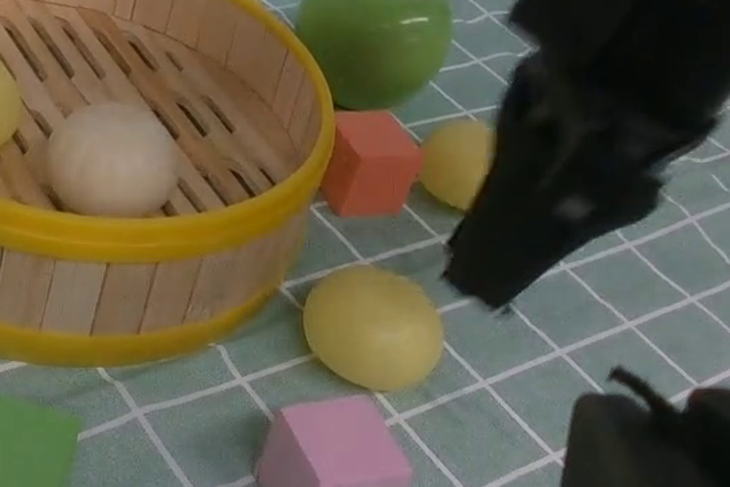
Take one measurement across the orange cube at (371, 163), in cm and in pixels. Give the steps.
Physical size ≈ 4.7 cm
Edges: (371, 112), (371, 215)
Apparent size = 215 − 112 = 103 px
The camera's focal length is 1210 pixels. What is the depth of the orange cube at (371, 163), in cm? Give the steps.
Depth = focal length × physical size ÷ apparent size = 1210 × 4.7 ÷ 103 = 55.2 cm
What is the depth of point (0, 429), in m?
0.361
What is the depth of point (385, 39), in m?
0.601
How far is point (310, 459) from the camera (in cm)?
38.0
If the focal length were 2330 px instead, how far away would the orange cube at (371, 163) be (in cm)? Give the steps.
Depth = focal length × physical size ÷ apparent size = 2330 × 4.7 ÷ 103 = 106.3 cm
